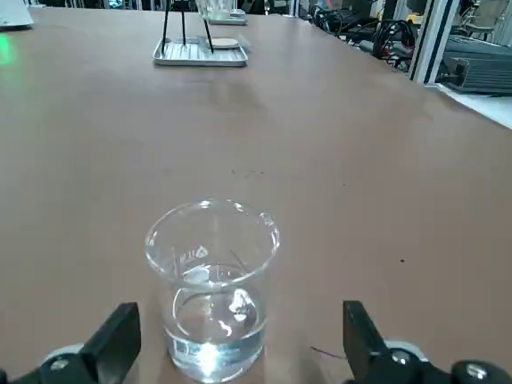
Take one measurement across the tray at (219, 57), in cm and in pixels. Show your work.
Physical size: about 20.1 cm
Opposite edges: (154, 51), (244, 53)
Size in pixels = sqrt((244 - 154)^2 + (53 - 51)^2) = 90 px
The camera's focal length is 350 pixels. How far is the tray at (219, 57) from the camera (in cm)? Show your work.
Distance from the camera = focal length * physical size / size in pixels = 350 * 20.1 / 90 = 78.2 cm
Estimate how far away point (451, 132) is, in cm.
48.1
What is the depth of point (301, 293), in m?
0.22
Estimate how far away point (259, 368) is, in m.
0.18
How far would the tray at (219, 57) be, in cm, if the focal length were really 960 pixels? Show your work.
Distance from the camera = focal length * physical size / size in pixels = 960 * 20.1 / 90 = 214.4 cm
